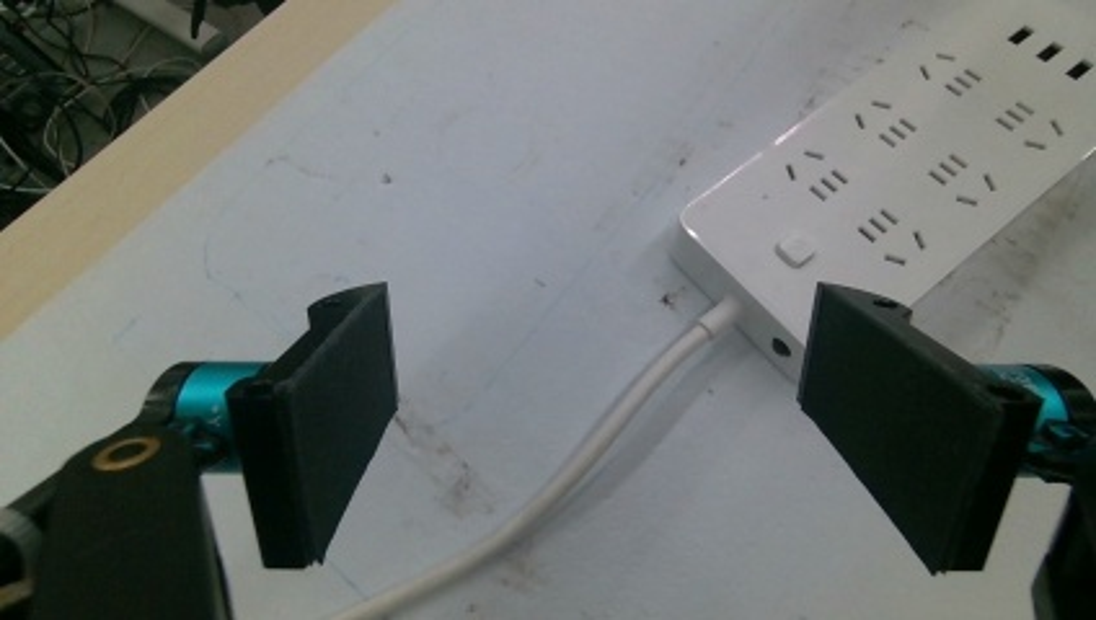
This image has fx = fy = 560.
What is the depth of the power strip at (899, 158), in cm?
24.2
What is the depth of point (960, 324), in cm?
23.3
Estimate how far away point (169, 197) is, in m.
0.30
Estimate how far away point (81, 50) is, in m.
1.30
